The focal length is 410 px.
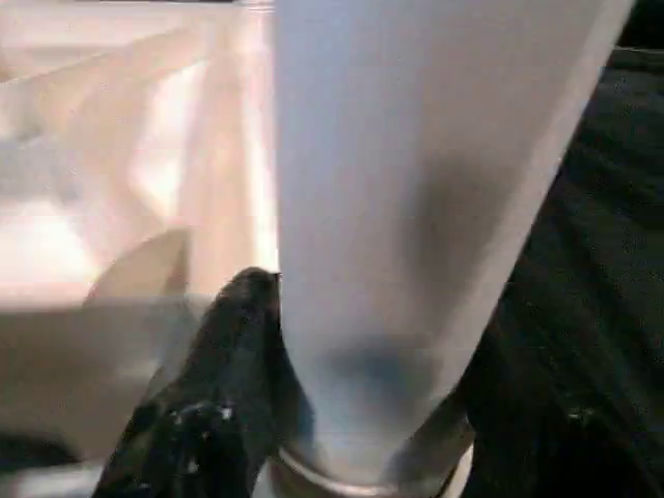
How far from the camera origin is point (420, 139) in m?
0.05

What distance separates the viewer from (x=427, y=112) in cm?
4.4

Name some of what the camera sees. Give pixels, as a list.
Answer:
- leg (415, 208)

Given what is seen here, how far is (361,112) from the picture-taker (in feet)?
0.15

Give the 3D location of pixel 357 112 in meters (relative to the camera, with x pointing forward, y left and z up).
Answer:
(0.045, -0.003, 0.015)

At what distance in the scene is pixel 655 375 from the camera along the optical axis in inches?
7.31

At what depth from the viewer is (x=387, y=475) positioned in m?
0.08

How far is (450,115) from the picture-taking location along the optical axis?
0.04 m

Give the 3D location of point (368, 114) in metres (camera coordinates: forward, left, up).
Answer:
(0.045, -0.004, 0.015)

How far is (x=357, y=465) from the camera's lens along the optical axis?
8.2 cm

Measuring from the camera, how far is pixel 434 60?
0.137 ft
